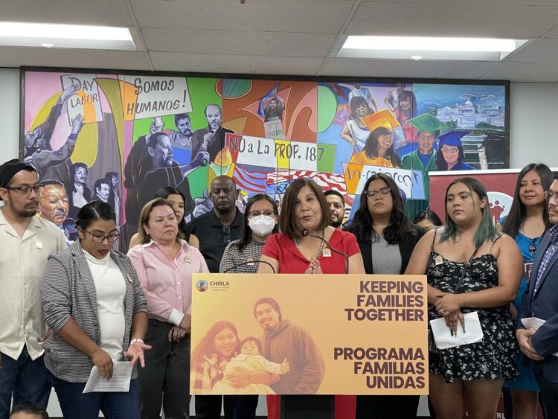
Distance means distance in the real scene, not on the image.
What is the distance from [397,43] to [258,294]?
12.4ft

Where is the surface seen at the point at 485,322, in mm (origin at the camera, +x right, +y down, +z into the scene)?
(994, 545, 2979)

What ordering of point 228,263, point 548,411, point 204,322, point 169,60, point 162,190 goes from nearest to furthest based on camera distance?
point 204,322 → point 548,411 → point 228,263 → point 162,190 → point 169,60

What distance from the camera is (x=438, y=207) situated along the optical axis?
5414 mm

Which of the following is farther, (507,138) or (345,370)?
(507,138)

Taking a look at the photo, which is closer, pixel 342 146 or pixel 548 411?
pixel 548 411

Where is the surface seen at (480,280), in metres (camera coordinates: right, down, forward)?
(0.97, 0.34, 2.98)

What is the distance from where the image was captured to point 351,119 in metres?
6.18

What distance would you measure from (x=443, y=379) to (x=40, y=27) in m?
4.15

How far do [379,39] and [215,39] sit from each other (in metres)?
1.40

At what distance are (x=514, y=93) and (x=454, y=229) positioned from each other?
385 centimetres

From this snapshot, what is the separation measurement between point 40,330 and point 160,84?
3407mm

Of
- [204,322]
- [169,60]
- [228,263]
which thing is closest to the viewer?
[204,322]

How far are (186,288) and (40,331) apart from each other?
843 millimetres

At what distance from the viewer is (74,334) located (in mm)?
2822

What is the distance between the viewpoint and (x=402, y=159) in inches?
244

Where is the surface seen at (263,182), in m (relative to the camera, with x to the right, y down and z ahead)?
(-0.16, -0.26, 6.10)

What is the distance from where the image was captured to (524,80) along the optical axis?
6.38m

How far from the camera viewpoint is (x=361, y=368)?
2.26 meters

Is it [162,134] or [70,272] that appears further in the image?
[162,134]

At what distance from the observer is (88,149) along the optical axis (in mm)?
5914

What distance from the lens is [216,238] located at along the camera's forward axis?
455cm

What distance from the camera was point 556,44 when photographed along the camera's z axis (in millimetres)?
5254
